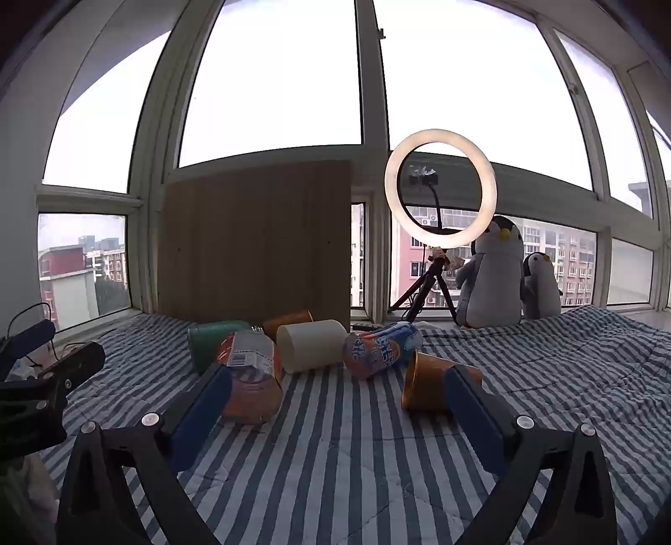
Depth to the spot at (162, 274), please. 63.0 centimeters
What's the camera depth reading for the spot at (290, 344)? 36.0 centimeters
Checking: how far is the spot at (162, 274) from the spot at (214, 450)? 61.4 centimeters
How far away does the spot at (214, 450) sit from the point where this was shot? 20.1 centimeters
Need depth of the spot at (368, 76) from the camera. 55.5 centimeters
